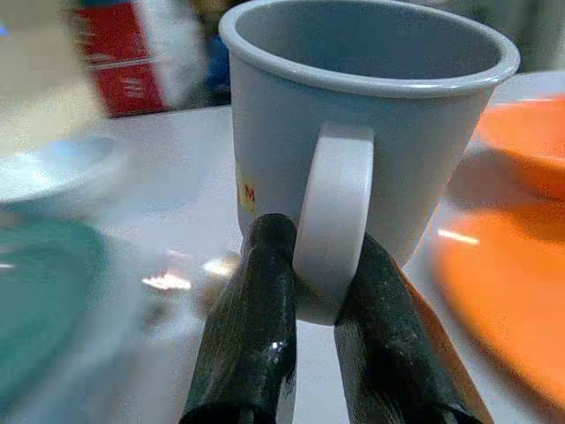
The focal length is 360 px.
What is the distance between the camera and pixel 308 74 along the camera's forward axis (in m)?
0.08

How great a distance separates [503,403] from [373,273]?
0.18m

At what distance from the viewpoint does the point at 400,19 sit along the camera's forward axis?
5.10 inches

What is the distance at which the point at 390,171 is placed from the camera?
3.56 inches

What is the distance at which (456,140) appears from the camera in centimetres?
9.4

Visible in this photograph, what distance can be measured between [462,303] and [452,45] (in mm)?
179

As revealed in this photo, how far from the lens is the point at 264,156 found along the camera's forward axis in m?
0.11

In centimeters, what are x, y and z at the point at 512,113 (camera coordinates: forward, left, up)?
(37.9, -24.5, 10.1)

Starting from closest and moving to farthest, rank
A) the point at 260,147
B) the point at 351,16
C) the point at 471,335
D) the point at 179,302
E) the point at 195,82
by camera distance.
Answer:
the point at 260,147 → the point at 351,16 → the point at 471,335 → the point at 179,302 → the point at 195,82

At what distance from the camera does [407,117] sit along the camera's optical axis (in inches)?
3.11

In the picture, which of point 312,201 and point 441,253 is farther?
point 441,253

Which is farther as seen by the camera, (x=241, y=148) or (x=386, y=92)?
(x=241, y=148)

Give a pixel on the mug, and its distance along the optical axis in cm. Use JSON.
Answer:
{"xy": [370, 124], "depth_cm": 8.0}

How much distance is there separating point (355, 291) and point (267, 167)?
53mm

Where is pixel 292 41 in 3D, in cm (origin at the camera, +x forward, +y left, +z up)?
(13.3, -0.4, 6.2)

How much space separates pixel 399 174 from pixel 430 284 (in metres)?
0.20

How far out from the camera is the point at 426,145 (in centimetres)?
8.7

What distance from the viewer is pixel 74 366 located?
24.2 cm
